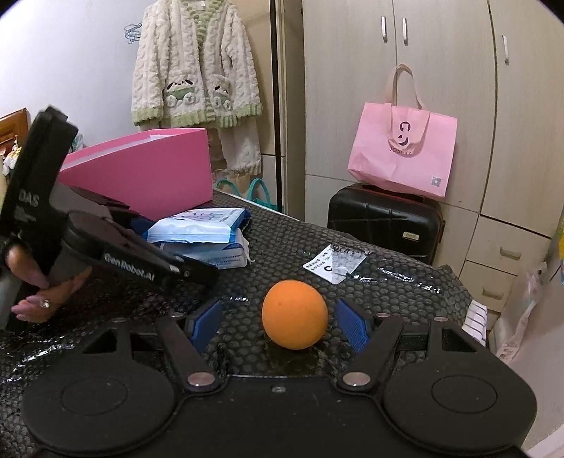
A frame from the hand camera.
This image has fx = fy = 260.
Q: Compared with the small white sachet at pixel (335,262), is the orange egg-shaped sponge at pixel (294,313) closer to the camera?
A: Yes.
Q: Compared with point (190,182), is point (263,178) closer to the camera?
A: No.
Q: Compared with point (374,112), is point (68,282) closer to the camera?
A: Yes.
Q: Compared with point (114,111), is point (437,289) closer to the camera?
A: Yes.
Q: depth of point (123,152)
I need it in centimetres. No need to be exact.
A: Somewhere near 25 cm.
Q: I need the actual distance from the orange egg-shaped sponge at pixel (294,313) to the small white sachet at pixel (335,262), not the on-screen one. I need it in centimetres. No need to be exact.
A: They're about 10 cm apart.
